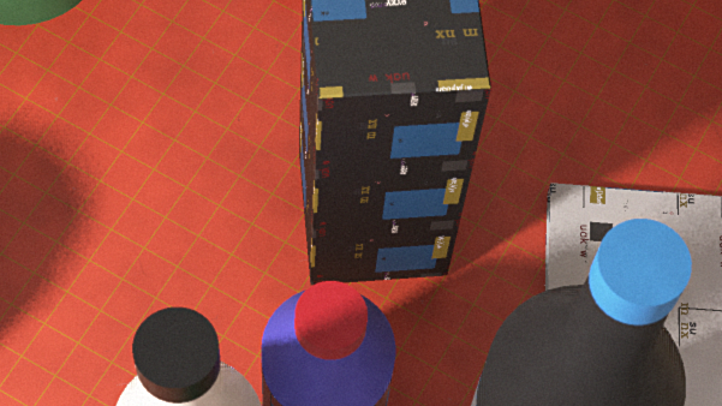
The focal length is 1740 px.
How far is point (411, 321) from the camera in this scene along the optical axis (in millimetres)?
858

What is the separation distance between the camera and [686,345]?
0.846 m

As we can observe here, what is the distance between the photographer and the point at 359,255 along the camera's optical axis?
834mm

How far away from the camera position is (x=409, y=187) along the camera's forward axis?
768 mm

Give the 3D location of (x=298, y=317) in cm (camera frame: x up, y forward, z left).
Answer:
(-4.7, 71.2, 2.6)

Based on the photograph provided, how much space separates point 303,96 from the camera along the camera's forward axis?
806mm

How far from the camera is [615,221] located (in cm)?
87.1

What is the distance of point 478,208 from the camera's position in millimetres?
885

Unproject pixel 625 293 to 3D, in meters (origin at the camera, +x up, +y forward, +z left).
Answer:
(-0.028, 0.544, -0.083)

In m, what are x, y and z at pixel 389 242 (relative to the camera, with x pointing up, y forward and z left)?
(-0.018, 0.822, -0.014)

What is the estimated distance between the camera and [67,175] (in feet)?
2.897

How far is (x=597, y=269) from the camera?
54.9 centimetres
